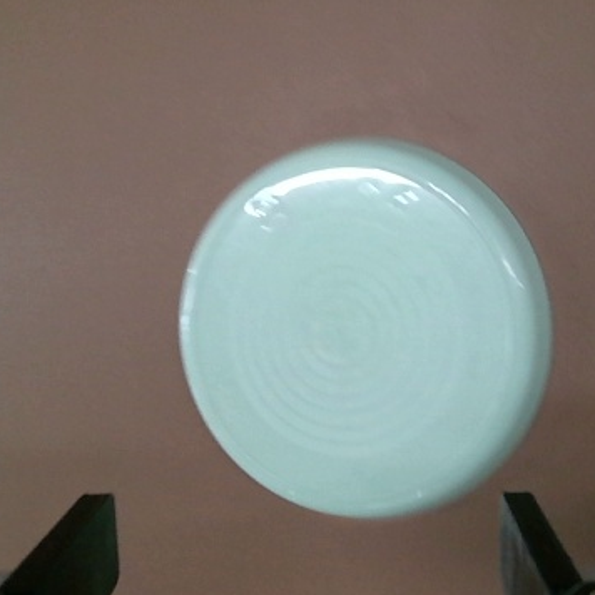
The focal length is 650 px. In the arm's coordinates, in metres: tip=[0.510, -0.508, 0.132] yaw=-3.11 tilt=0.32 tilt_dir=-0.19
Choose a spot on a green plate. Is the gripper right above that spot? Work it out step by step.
Green plate: at (365, 325)
Where the gripper would land: (416, 395)
Offset right in the picture ≈ -0.023 m
Offset up in the picture ≈ 0.031 m
Picture right, in the arm's axes = (cos(yaw), sin(yaw)) = (cos(-3.11), sin(-3.11)) = (-1.000, -0.032)
Picture up, in the arm's axes = (-sin(yaw), cos(yaw)) = (0.032, -1.000)
Move = offset right * picture right + offset up * picture up = -0.023 * (-1.000, -0.032) + 0.031 * (0.032, -1.000) = (0.024, -0.030) m
New position = tip + move = (0.510, -0.508) + (0.024, -0.030) = (0.534, -0.538) m
Distance to move = sqrt(0.024^2 + (-0.030)^2) = 0.038 m
Lined up (within 0.02 m)? 0.038 >= 0.02, so no
